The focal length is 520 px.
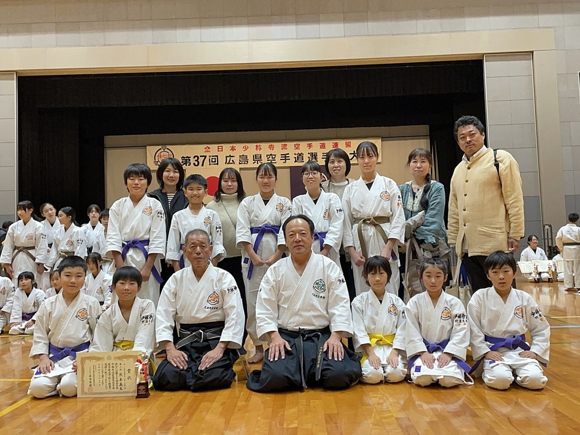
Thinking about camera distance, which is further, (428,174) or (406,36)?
(406,36)

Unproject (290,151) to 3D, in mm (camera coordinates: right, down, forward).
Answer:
(7, -1542, 11969)

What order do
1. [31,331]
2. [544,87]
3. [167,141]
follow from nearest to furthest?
[31,331], [544,87], [167,141]

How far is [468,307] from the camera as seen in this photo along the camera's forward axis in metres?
3.46

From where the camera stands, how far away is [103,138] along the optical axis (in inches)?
479

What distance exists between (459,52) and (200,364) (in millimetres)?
8522

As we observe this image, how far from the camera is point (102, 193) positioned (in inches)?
472

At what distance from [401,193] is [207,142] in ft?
26.7

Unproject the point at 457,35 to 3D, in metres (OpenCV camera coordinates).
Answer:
(3.18, -3.46, 9.79)

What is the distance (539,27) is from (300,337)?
9112mm

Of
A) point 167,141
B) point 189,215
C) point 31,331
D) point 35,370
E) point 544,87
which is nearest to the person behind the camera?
point 35,370

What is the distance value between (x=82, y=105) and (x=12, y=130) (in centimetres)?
137

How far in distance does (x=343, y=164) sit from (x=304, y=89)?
6.10 m

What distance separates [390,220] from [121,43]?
25.6ft

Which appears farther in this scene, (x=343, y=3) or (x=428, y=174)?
(x=343, y=3)

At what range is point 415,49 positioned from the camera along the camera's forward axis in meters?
9.84

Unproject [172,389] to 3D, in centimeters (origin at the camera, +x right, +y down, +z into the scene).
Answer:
(-76, 111, 332)

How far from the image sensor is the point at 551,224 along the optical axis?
966 centimetres

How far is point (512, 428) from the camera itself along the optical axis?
7.80 feet

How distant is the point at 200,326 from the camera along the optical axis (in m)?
3.53

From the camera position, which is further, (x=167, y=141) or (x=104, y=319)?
(x=167, y=141)

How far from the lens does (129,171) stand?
13.6ft

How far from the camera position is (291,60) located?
9.90 m
